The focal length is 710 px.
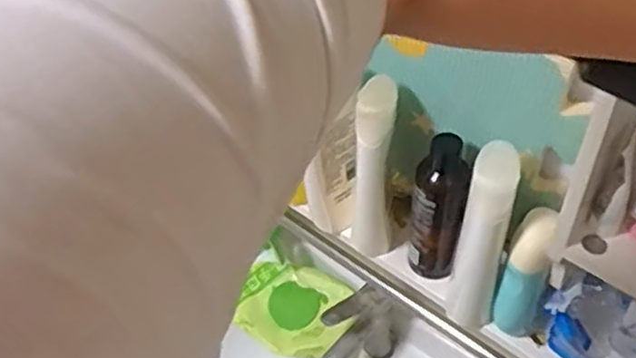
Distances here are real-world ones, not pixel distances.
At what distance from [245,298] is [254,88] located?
0.97 metres

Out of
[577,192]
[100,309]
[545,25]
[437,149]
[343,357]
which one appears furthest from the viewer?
[343,357]

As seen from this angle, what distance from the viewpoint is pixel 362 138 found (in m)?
0.67

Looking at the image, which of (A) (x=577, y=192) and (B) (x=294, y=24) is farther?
(A) (x=577, y=192)

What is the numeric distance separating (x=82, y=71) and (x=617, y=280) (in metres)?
0.50

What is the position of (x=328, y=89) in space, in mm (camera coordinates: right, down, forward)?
(3, -26, 205)

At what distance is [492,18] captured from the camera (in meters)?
0.25

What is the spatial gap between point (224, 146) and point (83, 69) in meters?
0.04

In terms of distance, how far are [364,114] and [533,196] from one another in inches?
7.03

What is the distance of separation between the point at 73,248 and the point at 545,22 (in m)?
0.18

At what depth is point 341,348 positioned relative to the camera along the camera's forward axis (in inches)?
39.15

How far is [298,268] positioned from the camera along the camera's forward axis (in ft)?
3.76

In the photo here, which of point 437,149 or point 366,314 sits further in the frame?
point 366,314

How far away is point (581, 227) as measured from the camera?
22.99 inches

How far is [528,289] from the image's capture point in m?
0.67

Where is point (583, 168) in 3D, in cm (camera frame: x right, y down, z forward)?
(19.0, -0.8, 51.2)

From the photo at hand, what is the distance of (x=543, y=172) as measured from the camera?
676 mm

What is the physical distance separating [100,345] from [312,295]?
0.95 m

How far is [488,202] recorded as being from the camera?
1.976ft

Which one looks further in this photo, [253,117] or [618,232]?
[618,232]

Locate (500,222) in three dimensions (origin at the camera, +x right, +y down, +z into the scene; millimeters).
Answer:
(155, 37, 607)

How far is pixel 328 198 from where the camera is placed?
785 millimetres

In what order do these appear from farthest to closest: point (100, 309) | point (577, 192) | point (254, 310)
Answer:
point (254, 310) > point (577, 192) > point (100, 309)
